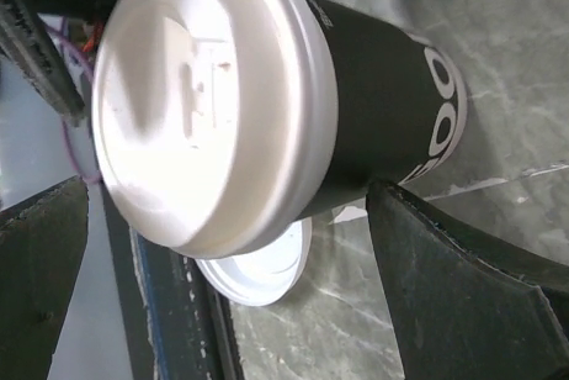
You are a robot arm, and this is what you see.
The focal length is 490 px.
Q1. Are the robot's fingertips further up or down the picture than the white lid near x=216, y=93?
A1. Down.

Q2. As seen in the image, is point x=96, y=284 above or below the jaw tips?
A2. Below.

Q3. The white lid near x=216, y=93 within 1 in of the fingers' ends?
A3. Nope.

